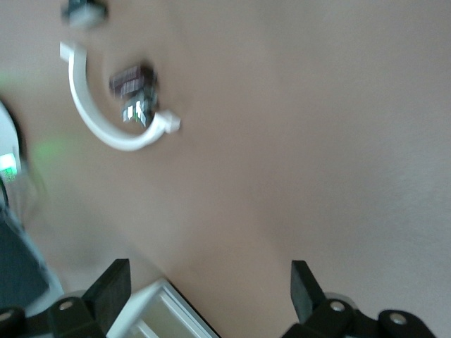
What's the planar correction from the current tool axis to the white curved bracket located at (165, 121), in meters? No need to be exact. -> Left 0.07 m, then up 0.11 m.
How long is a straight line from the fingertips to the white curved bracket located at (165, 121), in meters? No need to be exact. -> 0.24 m.
